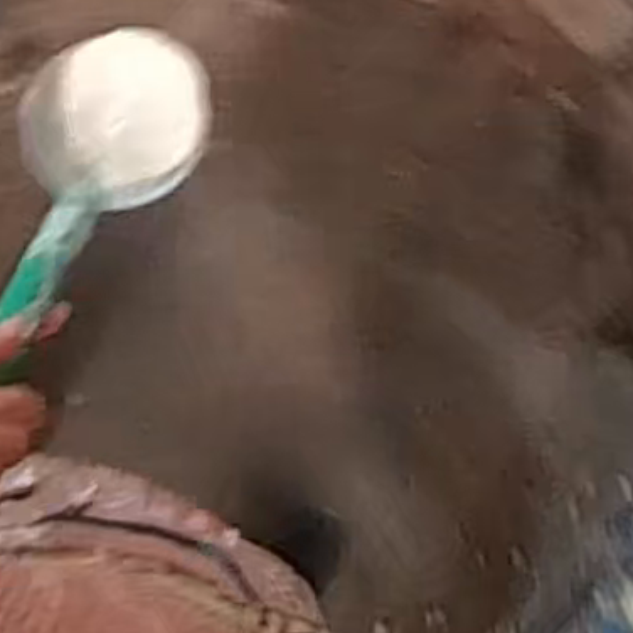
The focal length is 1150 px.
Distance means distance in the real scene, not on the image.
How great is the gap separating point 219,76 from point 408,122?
10.04 inches

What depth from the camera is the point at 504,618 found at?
4.748 feet

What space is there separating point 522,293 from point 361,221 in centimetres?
23.1

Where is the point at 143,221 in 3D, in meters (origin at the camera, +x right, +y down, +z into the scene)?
(-0.222, -0.122, 1.475)

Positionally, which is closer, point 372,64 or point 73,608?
point 73,608

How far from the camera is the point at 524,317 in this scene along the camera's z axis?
59.18 inches

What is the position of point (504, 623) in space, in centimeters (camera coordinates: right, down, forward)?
(23.4, 38.4, 144.8)

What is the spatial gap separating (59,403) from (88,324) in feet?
0.352

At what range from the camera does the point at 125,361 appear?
1474mm

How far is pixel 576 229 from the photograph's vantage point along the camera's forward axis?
4.902 ft

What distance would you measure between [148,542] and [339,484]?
0.946 metres

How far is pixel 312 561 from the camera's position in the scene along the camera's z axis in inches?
58.41

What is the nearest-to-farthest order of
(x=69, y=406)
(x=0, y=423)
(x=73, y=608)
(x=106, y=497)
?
(x=73, y=608) < (x=0, y=423) < (x=106, y=497) < (x=69, y=406)

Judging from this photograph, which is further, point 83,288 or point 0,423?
point 83,288

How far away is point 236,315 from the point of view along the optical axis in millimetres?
1522

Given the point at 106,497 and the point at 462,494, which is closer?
the point at 106,497

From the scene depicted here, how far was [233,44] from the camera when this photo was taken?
1502mm

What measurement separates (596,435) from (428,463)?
21.4 centimetres

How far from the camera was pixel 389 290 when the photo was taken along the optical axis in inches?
60.34

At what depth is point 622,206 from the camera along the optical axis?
4.862 feet

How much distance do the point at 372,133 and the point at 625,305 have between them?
1.287 feet

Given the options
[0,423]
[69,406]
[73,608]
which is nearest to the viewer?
[73,608]

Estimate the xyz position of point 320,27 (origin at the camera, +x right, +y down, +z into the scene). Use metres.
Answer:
(0.005, -0.374, 1.497)
